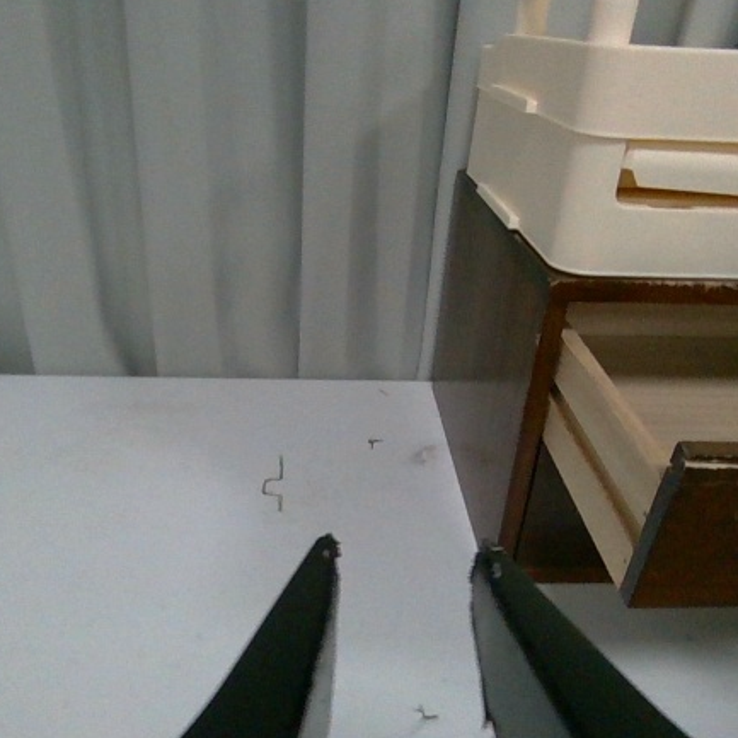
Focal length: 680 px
(1) Please give the horizontal and the vertical move that line up the jaws with the handle located at <600, 33>. Use cm. A rough figure will do.
Solution: Right by 12 centimetres, up by 6 centimetres.
(2) Find the distance between the handle located at <600, 33> and the camera. Use cm. A rough figure will do.
Solution: ~32 centimetres.
